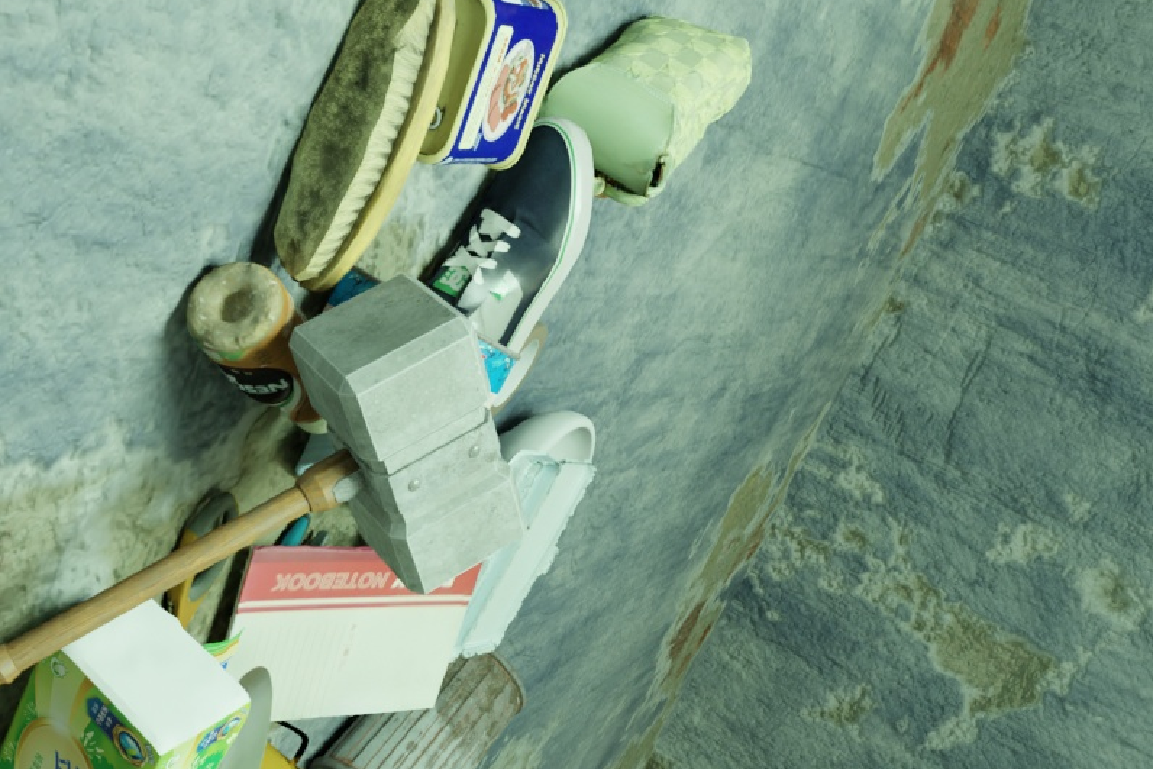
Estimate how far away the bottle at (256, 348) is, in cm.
81.1
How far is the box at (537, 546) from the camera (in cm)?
115.2
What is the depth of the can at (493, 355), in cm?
86.8
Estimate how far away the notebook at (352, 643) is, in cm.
102.0
